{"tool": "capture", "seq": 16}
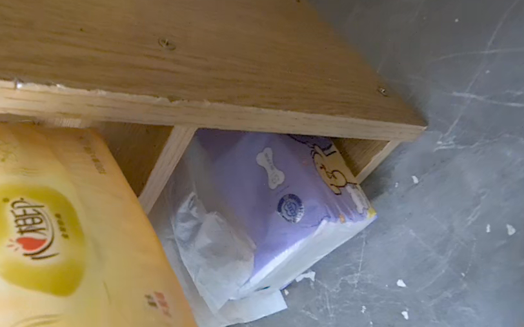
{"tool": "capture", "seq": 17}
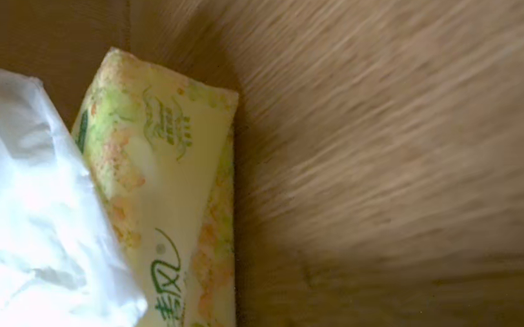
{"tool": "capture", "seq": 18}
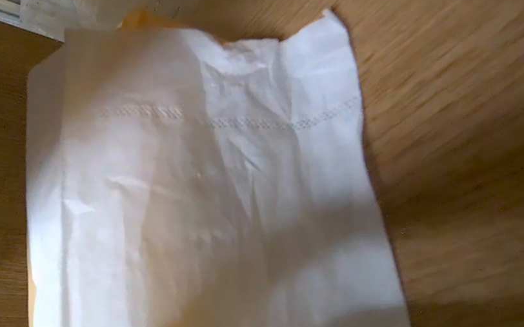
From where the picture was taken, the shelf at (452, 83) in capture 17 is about 90 mm away.
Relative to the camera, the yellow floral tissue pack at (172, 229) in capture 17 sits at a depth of 103 mm.
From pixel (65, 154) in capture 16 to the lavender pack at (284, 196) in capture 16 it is 150 mm.
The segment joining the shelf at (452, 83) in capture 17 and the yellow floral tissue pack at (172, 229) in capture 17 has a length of 61 mm.
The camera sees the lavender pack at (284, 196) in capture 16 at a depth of 252 mm.
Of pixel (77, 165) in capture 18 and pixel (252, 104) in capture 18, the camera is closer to pixel (77, 165) in capture 18.
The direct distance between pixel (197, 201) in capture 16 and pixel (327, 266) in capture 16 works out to 110 mm.
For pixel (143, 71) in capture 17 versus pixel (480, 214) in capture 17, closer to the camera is pixel (480, 214) in capture 17.
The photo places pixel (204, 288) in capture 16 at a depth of 274 mm.
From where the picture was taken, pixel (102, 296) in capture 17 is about 85 mm away.
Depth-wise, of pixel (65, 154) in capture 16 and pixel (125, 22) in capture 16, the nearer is pixel (65, 154) in capture 16.
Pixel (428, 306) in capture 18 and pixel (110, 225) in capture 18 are 75 mm apart.
